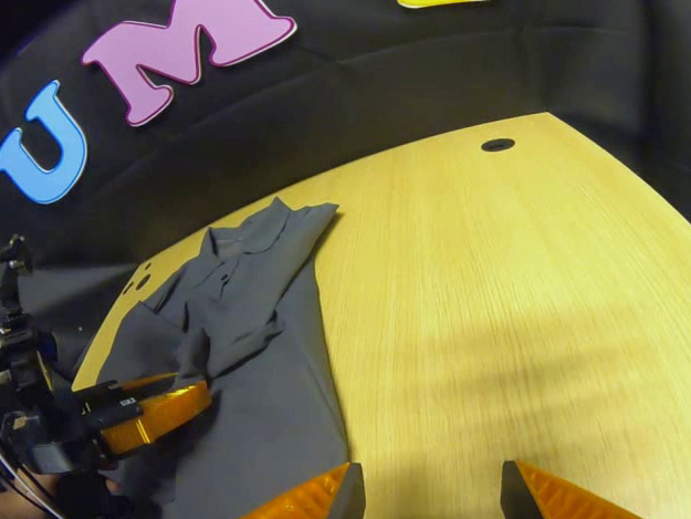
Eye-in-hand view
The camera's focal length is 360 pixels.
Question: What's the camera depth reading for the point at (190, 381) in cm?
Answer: roughly 34.3 cm

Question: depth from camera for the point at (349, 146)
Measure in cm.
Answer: roughly 66.8 cm

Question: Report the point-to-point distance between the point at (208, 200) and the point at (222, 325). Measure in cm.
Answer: roughly 46.5 cm

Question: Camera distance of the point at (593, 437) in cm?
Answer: roughly 15.1 cm

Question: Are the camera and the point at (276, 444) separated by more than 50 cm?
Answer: no

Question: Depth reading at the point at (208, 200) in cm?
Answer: roughly 76.6 cm

